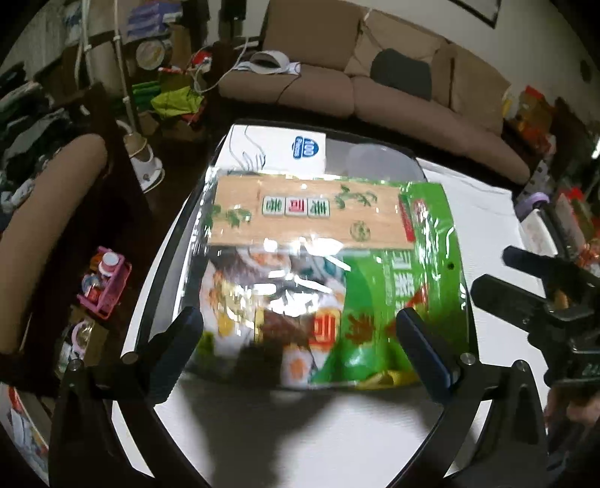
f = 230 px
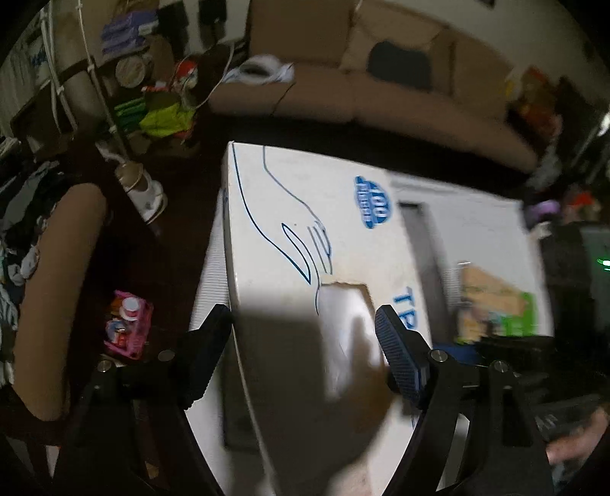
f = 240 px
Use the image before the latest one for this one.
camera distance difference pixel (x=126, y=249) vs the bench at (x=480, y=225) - 0.292m
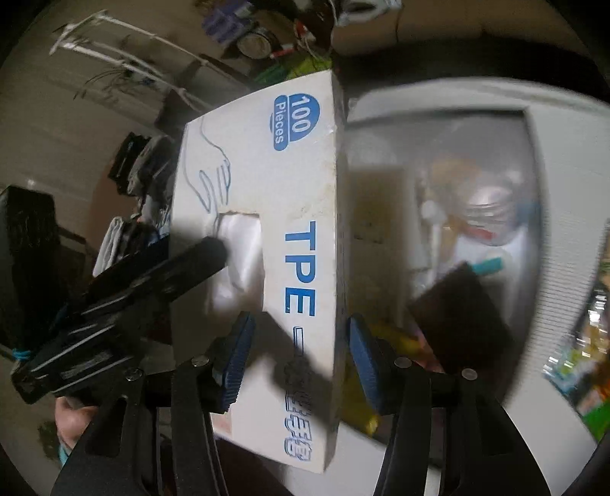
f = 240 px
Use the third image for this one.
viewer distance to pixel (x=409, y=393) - 0.060m
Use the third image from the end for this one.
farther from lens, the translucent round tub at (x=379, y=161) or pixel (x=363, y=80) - pixel (x=363, y=80)
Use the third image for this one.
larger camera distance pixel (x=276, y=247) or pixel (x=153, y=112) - pixel (x=153, y=112)
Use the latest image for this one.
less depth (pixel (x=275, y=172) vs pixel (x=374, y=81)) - pixel (x=275, y=172)
